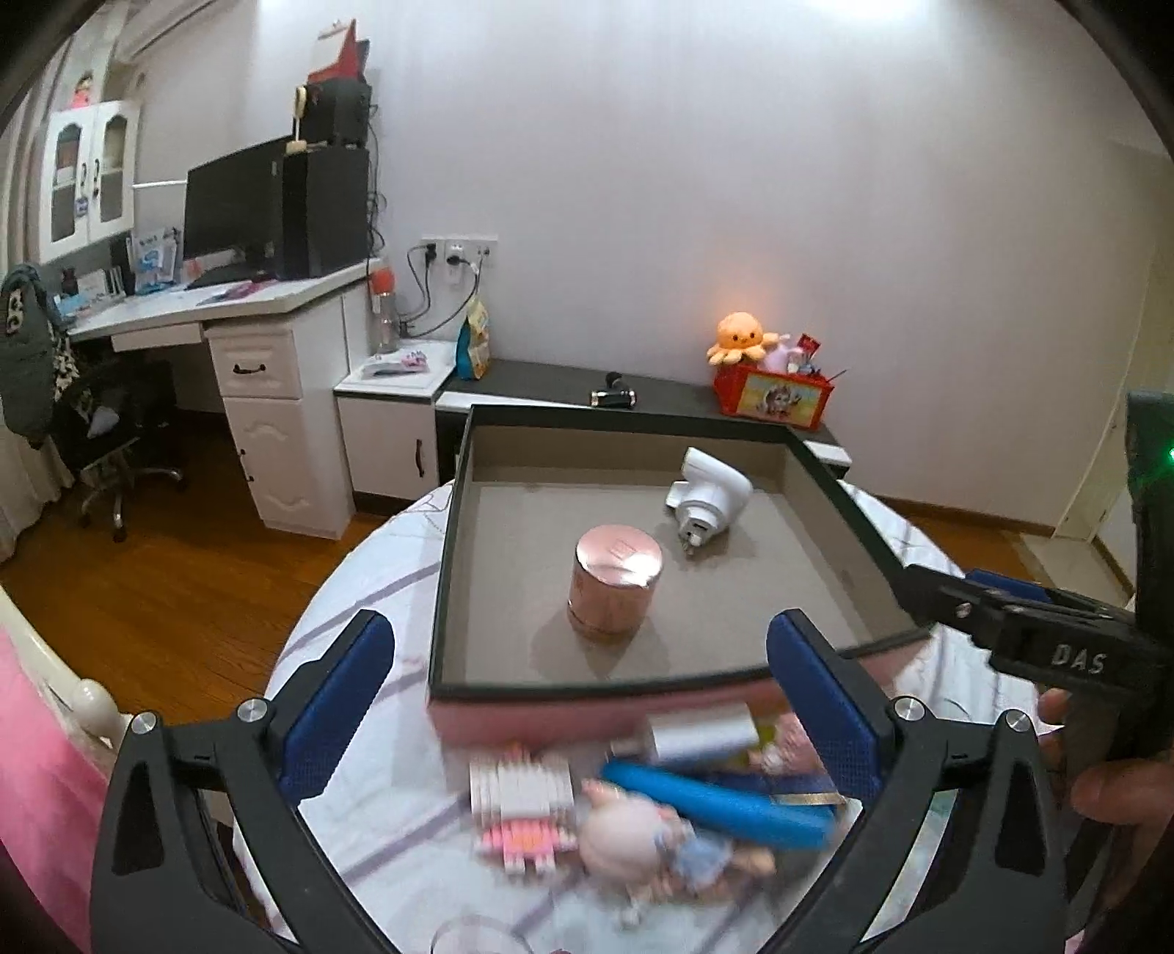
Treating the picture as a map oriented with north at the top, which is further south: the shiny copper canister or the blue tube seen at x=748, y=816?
the blue tube

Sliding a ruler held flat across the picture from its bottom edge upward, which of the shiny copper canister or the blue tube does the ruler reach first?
the blue tube

